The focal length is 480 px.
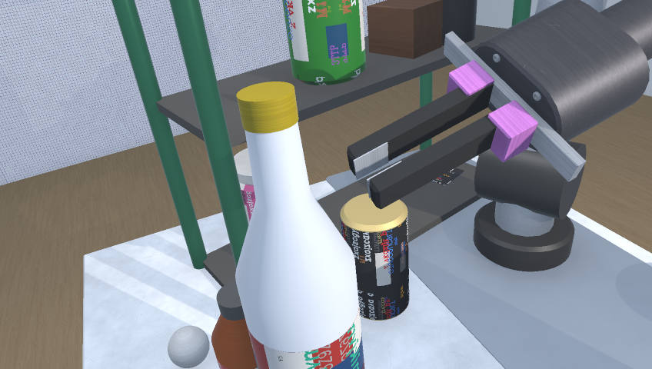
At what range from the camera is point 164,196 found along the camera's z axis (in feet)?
8.474

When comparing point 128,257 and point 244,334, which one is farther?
point 128,257

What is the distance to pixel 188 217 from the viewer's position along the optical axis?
567 millimetres

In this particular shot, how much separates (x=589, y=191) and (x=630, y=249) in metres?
1.868

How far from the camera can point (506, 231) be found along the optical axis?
552mm

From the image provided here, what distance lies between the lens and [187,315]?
0.538m

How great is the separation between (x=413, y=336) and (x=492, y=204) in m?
0.213

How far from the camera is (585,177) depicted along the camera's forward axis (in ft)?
7.631

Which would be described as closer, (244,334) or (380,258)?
(244,334)

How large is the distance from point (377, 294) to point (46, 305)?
1881 millimetres

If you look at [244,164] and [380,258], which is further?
[244,164]

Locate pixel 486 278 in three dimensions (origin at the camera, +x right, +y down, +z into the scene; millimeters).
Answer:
(180, 106, 538)

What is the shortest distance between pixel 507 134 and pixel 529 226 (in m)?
0.312

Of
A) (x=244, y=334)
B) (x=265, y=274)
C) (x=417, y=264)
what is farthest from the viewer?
(x=417, y=264)

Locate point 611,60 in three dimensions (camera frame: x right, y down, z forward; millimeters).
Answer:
(153, -67, 257)

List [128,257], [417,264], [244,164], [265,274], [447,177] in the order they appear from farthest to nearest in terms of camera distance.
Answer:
[447,177] > [128,257] > [417,264] > [244,164] > [265,274]

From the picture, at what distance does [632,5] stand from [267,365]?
0.311 m

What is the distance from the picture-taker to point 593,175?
2.331 m

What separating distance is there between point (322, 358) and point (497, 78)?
0.199 metres

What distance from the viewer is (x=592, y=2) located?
1.522ft

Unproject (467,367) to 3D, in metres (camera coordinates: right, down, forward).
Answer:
(0.131, 0.169, 0.442)

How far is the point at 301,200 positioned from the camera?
0.266 meters

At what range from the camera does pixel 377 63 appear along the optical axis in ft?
1.756
